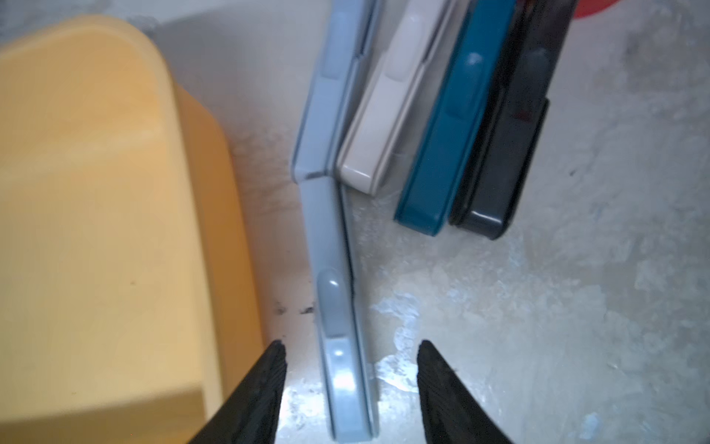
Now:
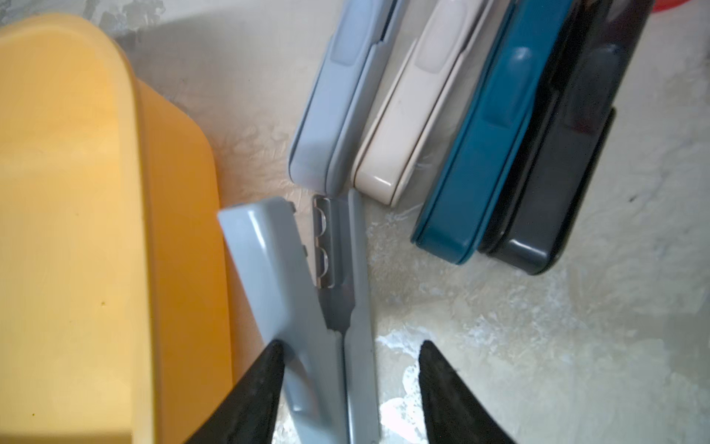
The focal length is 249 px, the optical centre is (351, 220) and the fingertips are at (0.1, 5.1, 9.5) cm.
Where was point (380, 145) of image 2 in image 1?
[358, 143]
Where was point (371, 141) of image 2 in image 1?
[352, 140]
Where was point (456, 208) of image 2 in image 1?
[428, 189]
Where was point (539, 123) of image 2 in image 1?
[490, 115]
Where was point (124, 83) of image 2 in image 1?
[164, 84]
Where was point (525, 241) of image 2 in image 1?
[483, 211]
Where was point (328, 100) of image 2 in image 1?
[322, 109]
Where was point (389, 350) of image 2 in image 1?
[381, 315]
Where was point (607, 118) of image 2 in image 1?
[543, 108]
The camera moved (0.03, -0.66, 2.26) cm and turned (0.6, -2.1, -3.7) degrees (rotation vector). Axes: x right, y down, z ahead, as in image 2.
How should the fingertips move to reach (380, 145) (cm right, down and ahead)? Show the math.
Same point in image 1: (358, 143)
Lens distortion: small
With the camera's turn undone = (358, 143) rotated by (-0.6, 2.1, 3.7) degrees = (372, 147)
Shift in x = 372 - 380 = -8 px, too small to triangulate
Estimated depth ≈ 12.1 cm
Right of the camera ≈ 1.4 cm
Down from the camera ≈ -3.4 cm
Offset = (right, down, depth) - fingertips = (1.4, -3.4, 12.1) - (0.1, 5.1, 9.5) = (1.3, -8.5, 2.6) cm
Would closing now pinch that exact spot? no
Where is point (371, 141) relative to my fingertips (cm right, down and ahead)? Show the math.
Same point in image 1: (352, 140)
Lens distortion: small
With the camera's turn undone = (352, 140) rotated by (-0.6, 2.1, 3.7) degrees = (366, 143)
Shift in x = 366 - 371 = -5 px, too small to triangulate
Estimated depth ≈ 12.3 cm
Right of the camera ≈ 1.0 cm
Down from the camera ≈ -3.6 cm
Offset = (right, down, depth) - fingertips = (1.0, -3.6, 12.3) - (0.1, 5.1, 9.5) = (0.9, -8.7, 2.8) cm
Would closing now pinch that exact spot? no
